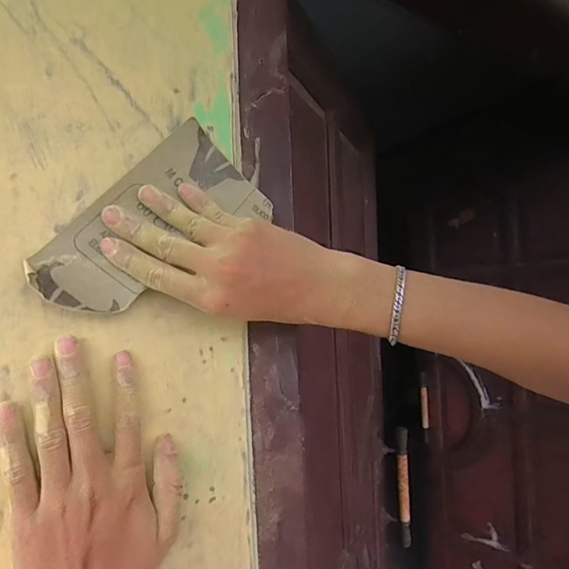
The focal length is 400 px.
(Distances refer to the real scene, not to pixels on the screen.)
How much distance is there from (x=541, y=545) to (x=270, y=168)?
170.3 cm

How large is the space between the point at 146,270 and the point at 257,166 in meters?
0.140

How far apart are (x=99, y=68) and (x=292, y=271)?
194 mm

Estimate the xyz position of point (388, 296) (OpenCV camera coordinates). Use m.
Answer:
(0.072, 0.008, 0.280)

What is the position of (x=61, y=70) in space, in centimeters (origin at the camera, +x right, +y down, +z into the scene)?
(-14.8, -14.2, 26.8)

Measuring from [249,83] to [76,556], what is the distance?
14.13 inches

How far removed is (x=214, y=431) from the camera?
31.9 cm

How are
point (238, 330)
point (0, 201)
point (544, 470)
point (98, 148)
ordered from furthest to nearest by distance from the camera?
point (544, 470), point (238, 330), point (98, 148), point (0, 201)

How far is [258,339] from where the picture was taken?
0.342 metres

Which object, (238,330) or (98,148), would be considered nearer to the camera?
(98,148)

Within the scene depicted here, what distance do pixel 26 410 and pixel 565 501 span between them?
161.6 centimetres

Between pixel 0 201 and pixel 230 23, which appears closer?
pixel 0 201

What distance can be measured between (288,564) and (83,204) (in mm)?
335

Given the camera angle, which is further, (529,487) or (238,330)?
(529,487)

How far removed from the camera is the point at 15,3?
0.254m

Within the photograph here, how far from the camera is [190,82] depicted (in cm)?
31.4

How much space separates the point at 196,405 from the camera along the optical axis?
0.311 metres

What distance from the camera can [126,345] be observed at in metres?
0.285

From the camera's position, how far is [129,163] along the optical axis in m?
0.289

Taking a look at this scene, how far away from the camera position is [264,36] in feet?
1.139

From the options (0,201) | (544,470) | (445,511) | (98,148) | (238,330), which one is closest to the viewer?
(0,201)

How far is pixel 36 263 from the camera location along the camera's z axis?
25.2 cm

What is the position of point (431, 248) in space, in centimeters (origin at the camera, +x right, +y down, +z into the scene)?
(61.0, -14.7, 167.1)
